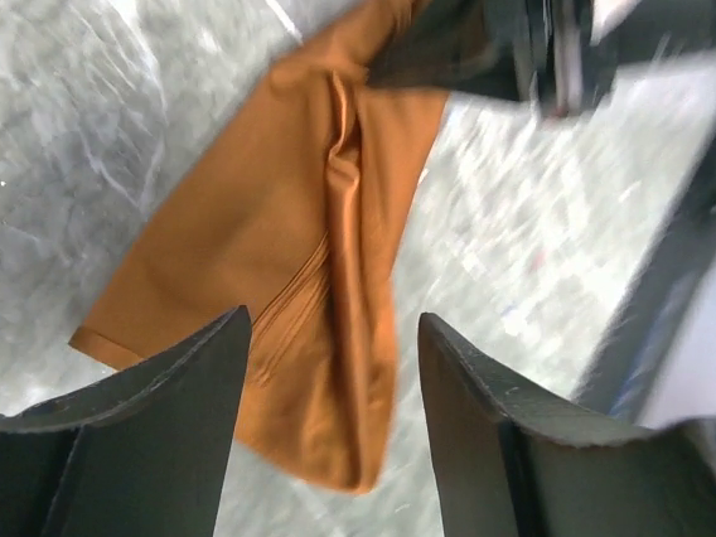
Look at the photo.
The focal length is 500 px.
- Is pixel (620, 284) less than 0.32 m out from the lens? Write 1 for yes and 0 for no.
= 0
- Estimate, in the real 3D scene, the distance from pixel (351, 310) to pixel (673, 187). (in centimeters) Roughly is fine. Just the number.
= 40
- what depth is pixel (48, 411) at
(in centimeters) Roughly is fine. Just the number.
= 7
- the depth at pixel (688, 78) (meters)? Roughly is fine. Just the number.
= 0.47
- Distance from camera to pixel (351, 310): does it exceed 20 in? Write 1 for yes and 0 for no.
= 0
